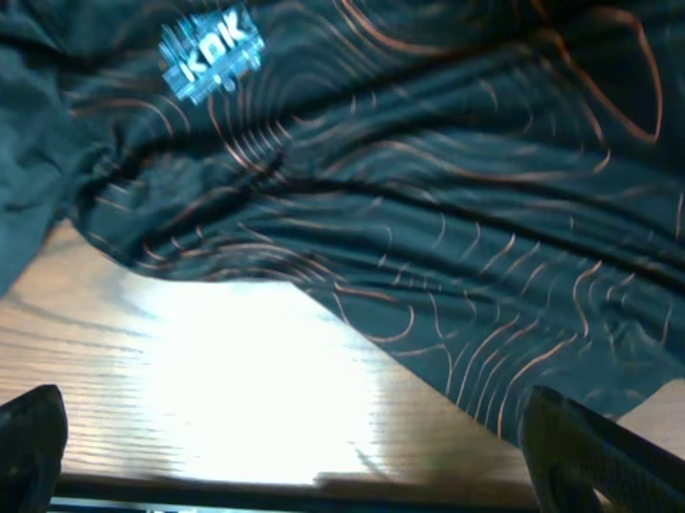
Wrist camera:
Query: What's the left-right and up-down distance between where the gripper is pointing and the blue KBK logo (centimetres)? Leave out the unit. Count right and up as positive.
Result: [-5.5, 6.9]
Query: How much more forward travel do the fingers need to be level with the blue KBK logo (centimetres)? Leave out the unit.
Result: 26.4
